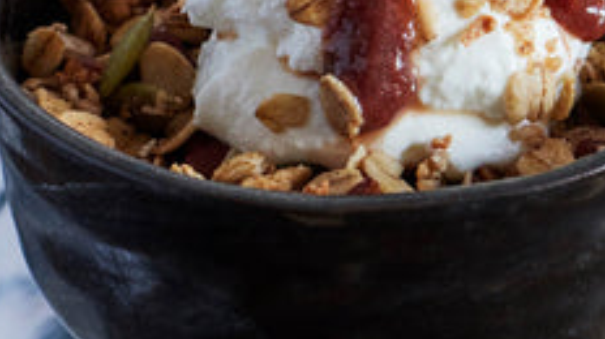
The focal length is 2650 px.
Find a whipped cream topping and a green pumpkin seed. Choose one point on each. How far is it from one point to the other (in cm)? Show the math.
Whipped cream topping: pixel (452, 35), depth ≈ 39.9 cm
Green pumpkin seed: pixel (126, 53), depth ≈ 42.8 cm
Offset across the image ≈ 5.2 cm
Depth offset = 42.8 - 39.9 = 2.9 cm
Distance = sqrt(offset across the image^2 + depth offset^2) = sqrt(5.2^2 + 2.9^2) = 6.0 cm
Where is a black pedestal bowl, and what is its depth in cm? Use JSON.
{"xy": [371, 301], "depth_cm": 37.0}
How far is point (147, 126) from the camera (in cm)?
42.2
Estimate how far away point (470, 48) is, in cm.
39.8
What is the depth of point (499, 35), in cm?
40.0
